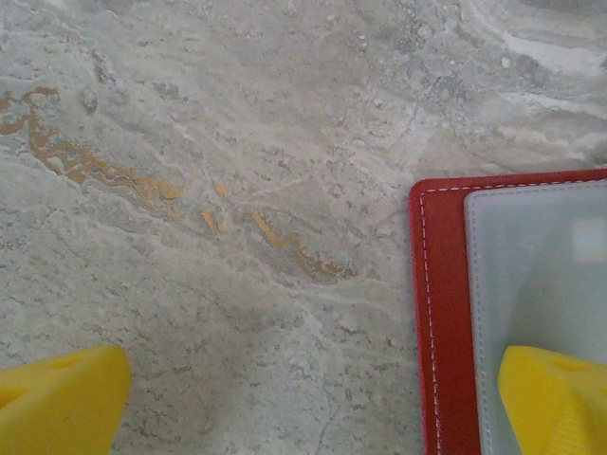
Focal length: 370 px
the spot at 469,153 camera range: 10.4 cm.
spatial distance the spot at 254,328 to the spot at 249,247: 2.3 cm.
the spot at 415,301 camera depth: 10.3 cm.
